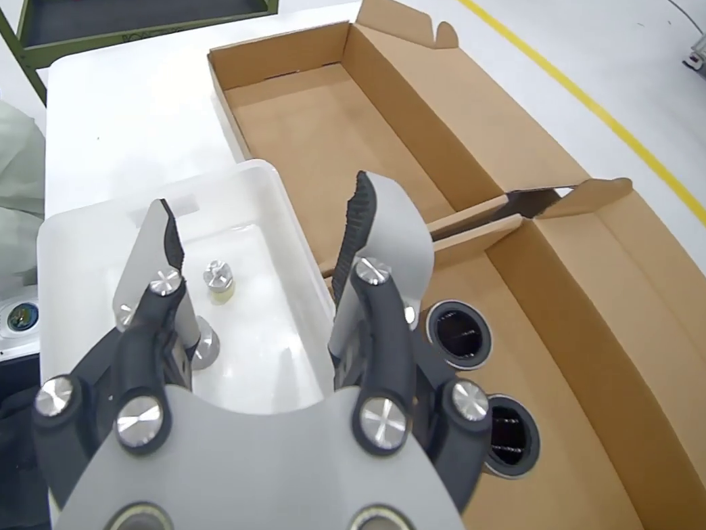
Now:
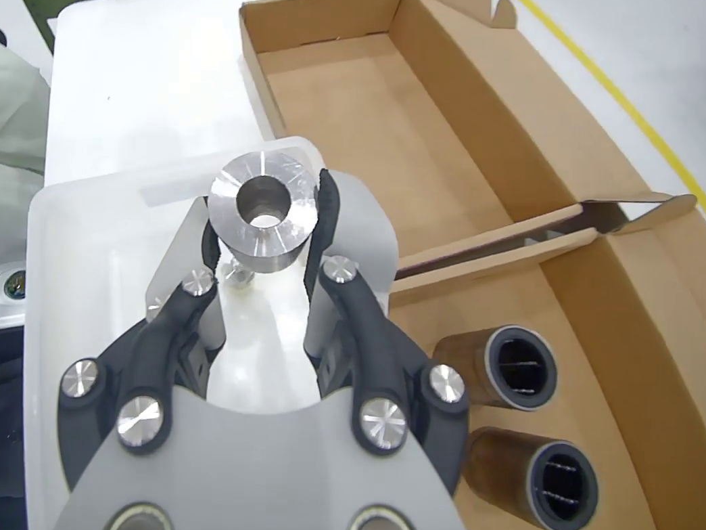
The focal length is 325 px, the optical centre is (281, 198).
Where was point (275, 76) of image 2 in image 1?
[243, 108]
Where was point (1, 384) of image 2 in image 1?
[8, 417]
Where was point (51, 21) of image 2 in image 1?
[41, 73]
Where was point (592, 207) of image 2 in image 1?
[523, 196]
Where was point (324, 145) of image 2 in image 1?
[289, 164]
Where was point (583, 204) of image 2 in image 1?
[510, 194]
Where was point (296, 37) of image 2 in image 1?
[260, 73]
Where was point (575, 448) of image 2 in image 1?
[515, 401]
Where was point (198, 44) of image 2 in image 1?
[175, 85]
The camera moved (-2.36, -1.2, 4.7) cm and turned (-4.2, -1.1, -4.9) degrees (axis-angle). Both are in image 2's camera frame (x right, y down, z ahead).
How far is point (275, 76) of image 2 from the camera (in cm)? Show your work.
In image 1: (243, 108)
Lens distortion: small
With the camera's turn undone = (243, 108) rotated by (4.2, 1.1, 4.9) degrees = (258, 79)
Parallax in x = 258 - 275 = -17 px
Pixels from centre = 258 - 281 = -23 px
Depth = (focal length · move right - pixels from centre · move ahead) / parallax = (325 · (-2.36) - (-23) · 4.7) / (-17) = (-767 - (-108.1)) / (-17) = -658.9 / (-17) = 38.8 cm
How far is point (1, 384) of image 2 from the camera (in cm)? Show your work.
In image 1: (8, 417)
Lens distortion: too large to triangulate
Estimated depth ≈ 51.4 cm
